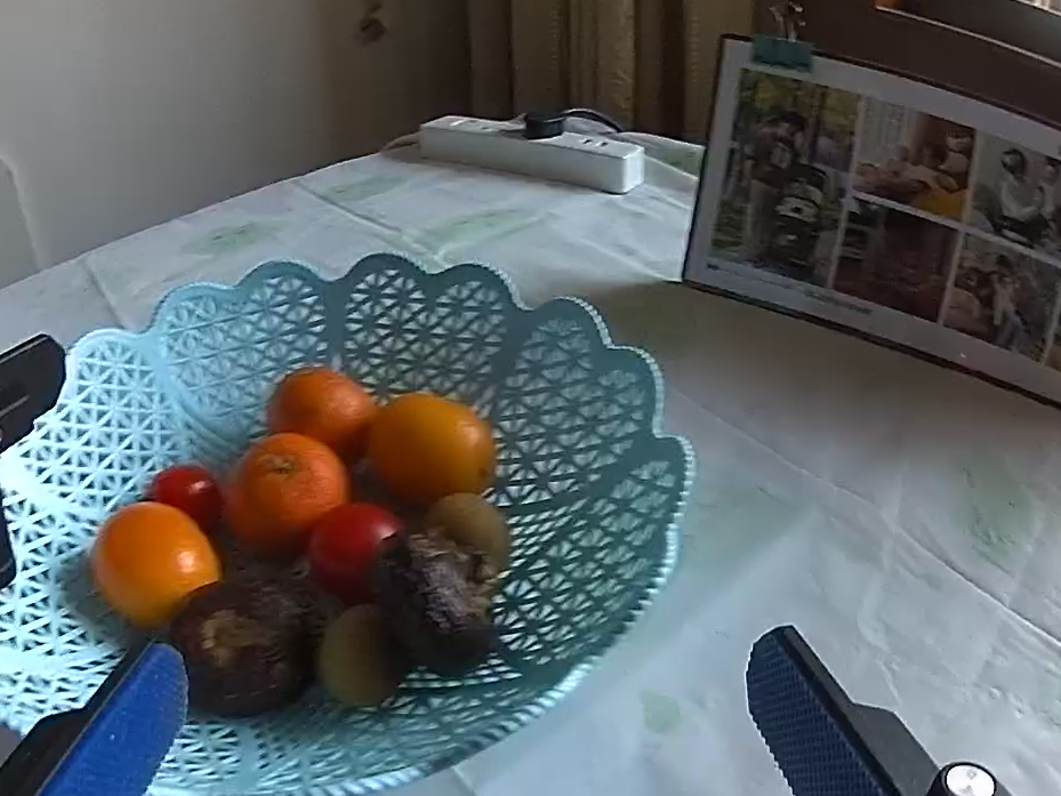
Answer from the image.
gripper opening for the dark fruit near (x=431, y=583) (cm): 2.7
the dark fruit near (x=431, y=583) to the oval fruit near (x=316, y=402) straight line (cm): 9.1
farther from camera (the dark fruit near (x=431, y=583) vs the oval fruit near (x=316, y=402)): oval fruit
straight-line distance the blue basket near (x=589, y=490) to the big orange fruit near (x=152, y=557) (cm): 12.9
